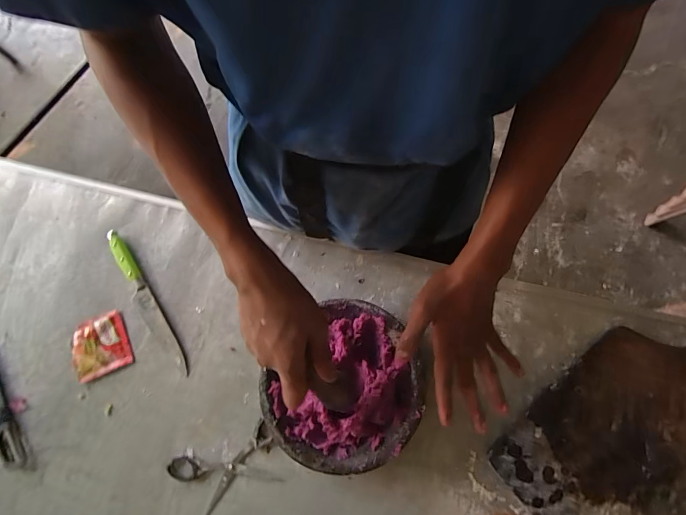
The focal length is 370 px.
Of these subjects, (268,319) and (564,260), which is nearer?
(268,319)

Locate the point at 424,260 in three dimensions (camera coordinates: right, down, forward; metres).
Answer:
(0.121, 0.004, 0.543)

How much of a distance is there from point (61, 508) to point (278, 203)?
48.7cm

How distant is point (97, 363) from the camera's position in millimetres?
517

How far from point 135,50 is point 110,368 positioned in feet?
1.398

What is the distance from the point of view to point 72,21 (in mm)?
225

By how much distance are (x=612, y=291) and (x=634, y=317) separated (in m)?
0.878

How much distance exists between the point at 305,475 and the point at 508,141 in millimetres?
463

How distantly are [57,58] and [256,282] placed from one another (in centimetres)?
192.8

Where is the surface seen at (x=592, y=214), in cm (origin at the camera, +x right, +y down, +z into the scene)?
(86.5, -14.8, 127.7)

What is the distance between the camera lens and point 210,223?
327mm

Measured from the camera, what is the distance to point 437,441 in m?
0.471

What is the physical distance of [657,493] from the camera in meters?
0.430

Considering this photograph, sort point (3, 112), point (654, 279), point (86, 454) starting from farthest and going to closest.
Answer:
point (3, 112) > point (654, 279) > point (86, 454)

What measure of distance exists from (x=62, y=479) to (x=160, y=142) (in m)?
0.482

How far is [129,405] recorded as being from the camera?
512mm

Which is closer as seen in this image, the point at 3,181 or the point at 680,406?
the point at 680,406

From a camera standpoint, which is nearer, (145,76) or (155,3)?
(155,3)

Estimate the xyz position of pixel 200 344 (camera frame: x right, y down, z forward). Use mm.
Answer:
(-204, 124, 530)

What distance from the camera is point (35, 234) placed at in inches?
22.52

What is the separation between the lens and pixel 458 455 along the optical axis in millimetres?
465

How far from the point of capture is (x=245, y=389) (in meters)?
0.509

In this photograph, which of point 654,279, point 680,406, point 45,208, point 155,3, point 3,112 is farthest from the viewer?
point 3,112
